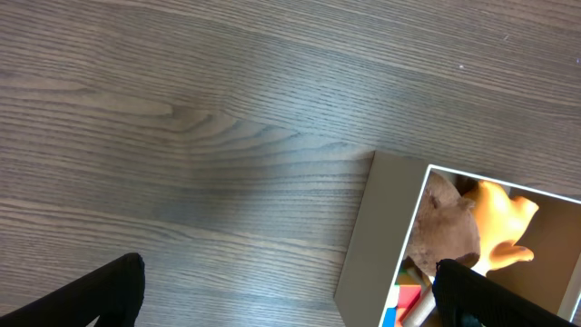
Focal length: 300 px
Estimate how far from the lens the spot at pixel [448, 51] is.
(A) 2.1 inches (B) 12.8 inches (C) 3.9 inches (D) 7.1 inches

B

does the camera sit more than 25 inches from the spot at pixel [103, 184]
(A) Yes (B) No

B

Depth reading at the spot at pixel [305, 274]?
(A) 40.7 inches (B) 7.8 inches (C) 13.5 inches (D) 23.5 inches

C

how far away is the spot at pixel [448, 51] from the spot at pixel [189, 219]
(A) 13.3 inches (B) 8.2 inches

A

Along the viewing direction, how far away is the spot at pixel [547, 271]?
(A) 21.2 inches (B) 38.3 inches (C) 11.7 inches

C

